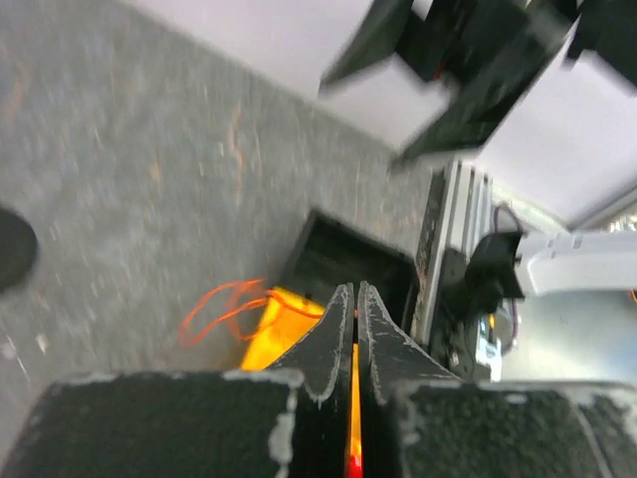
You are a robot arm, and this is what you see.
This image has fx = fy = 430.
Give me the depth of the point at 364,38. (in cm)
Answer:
29.8 centimetres
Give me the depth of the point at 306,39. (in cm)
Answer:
70.2 centimetres
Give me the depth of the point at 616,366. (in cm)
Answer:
66.5 centimetres
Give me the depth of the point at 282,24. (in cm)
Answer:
69.7 centimetres
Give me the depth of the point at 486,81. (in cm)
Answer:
25.7 centimetres
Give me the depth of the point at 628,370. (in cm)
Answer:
67.0 centimetres
